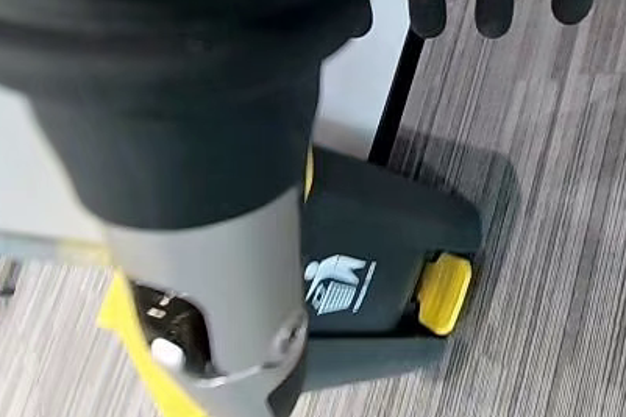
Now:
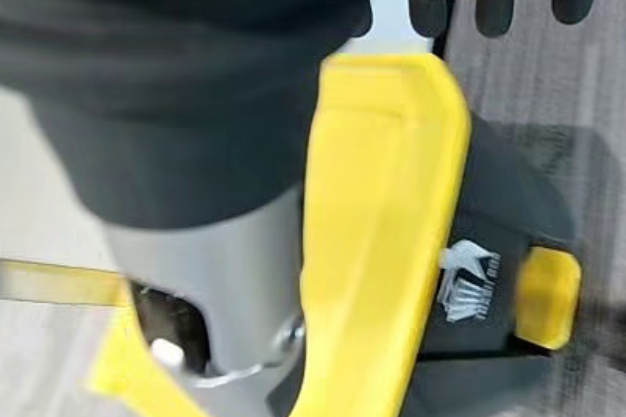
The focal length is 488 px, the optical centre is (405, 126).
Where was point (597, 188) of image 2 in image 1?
[500, 210]
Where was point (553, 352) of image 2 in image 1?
[442, 336]
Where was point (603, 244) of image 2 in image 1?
[497, 256]
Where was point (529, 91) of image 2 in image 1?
[467, 119]
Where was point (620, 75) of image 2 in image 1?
[534, 115]
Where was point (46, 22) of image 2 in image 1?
on the gripper
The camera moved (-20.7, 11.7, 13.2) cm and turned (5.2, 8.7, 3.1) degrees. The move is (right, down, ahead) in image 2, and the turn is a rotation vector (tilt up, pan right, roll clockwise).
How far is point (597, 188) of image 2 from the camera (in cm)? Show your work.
Same point in image 1: (500, 210)
Lens distortion: small
With the camera's turn undone = (500, 210) rotated by (-5.2, -8.7, -3.1) degrees = (431, 251)
Disparity in x = 431 - 597 = -166 px
Pixels from centre = 431 - 405 = 26 px
Depth = (focal length * move right - pixels from centre * move ahead) / disparity = (488 * (-20.7) - 26 * 13.2) / (-166) = (-10101.6 - 343.2) / (-166) = -10444.8 / (-166) = 62.9 cm
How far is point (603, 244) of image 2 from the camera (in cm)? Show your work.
Same point in image 1: (497, 256)
Lens distortion: small
With the camera's turn undone = (497, 256) rotated by (-5.2, -8.7, -3.1) degrees = (431, 299)
Disparity in x = 431 - 603 = -172 px
Pixels from centre = 431 - 405 = 26 px
Depth = (focal length * move right - pixels from centre * move ahead) / disparity = (488 * (-20.7) - 26 * 13.2) / (-172) = (-10101.6 - 343.2) / (-172) = -10444.8 / (-172) = 60.7 cm
